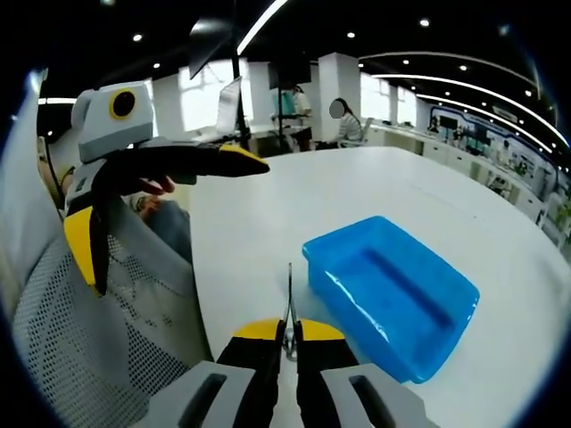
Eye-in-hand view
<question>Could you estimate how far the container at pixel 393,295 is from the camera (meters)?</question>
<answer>0.18</answer>
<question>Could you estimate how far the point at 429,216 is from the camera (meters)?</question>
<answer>0.32</answer>
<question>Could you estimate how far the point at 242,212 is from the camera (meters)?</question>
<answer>0.35</answer>
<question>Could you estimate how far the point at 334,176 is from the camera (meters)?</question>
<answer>0.50</answer>
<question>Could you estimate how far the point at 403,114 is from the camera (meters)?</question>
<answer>4.27</answer>
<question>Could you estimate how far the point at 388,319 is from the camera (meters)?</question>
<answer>0.16</answer>
